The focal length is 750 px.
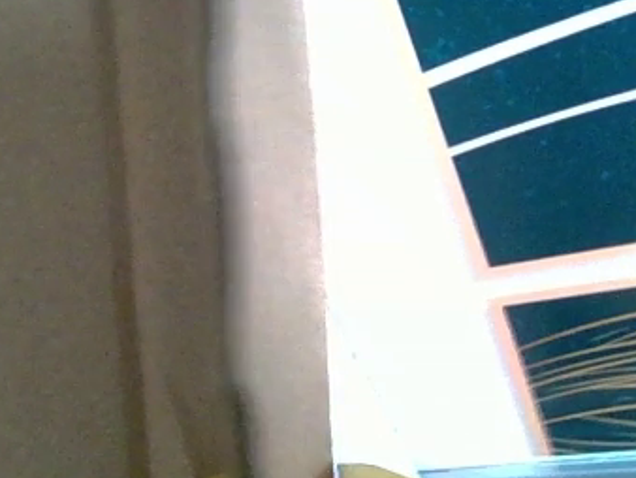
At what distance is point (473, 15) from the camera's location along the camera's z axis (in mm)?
419

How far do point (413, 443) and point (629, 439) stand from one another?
7.46 inches

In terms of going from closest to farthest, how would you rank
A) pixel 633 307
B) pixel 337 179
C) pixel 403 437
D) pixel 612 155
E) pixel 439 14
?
pixel 439 14 → pixel 612 155 → pixel 337 179 → pixel 633 307 → pixel 403 437

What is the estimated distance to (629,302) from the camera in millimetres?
553

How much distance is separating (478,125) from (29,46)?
1.223ft

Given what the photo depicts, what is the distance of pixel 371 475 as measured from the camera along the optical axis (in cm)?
8.5

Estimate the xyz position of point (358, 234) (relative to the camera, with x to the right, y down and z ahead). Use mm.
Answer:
(29, -3, 540)

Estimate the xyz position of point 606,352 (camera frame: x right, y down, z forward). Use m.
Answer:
(0.226, 0.089, 0.592)

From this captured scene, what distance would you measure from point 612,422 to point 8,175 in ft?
2.07

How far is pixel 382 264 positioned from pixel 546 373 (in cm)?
17.9

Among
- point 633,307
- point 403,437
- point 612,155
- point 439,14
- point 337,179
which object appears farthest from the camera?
point 403,437

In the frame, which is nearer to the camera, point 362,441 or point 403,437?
point 362,441

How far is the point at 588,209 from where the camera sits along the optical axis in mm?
500

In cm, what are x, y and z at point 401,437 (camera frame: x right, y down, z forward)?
(7.4, 17.8, 67.2)

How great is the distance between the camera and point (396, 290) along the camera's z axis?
576mm

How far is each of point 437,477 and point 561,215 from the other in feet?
1.12

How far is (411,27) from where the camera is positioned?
428 mm

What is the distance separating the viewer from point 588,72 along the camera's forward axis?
0.43 metres

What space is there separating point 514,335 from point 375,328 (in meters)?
0.11

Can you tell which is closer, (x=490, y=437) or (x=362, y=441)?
(x=362, y=441)

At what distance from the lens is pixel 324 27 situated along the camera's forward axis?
1.417 feet

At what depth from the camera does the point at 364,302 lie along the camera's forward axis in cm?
58.7

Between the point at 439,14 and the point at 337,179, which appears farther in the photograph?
the point at 337,179
